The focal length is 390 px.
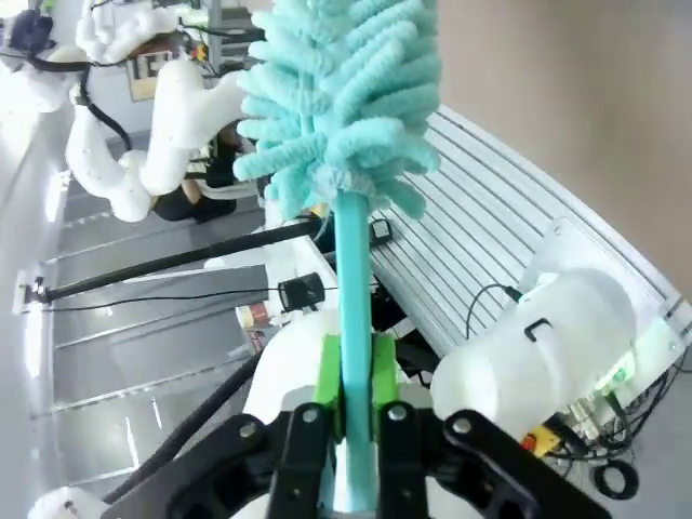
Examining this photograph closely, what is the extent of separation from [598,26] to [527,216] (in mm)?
315

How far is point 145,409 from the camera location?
2.492 metres

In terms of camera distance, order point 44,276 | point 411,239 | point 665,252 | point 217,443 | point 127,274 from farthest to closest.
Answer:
point 44,276 > point 411,239 > point 127,274 > point 665,252 > point 217,443

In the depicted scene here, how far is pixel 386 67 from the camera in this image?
3.88 inches

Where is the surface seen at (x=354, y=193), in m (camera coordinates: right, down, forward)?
(0.002, -0.021, 0.109)

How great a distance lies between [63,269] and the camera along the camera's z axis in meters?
3.205

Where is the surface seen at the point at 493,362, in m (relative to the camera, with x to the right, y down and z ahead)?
(0.126, 0.081, 0.310)

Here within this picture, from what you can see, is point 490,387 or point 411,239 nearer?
point 490,387

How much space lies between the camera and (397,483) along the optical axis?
7.7 cm

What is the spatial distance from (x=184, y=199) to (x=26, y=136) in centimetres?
236.5

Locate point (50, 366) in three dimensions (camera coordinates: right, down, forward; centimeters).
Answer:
(-241.7, 79.8, 246.1)

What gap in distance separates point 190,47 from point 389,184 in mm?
2658

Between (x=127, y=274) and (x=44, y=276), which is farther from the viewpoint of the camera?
(x=44, y=276)

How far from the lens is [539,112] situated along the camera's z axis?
0.294 m

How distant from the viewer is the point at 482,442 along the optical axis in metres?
0.087

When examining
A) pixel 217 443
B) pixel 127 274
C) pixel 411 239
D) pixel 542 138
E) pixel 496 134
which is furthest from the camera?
pixel 411 239

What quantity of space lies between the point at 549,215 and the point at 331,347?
0.440 metres

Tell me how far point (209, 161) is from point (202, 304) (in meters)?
1.348

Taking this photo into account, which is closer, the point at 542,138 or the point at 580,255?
the point at 542,138

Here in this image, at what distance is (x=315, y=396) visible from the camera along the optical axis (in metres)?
0.114

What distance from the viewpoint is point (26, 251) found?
271.3cm

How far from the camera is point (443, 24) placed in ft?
1.148

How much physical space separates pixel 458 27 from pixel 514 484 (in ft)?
1.319
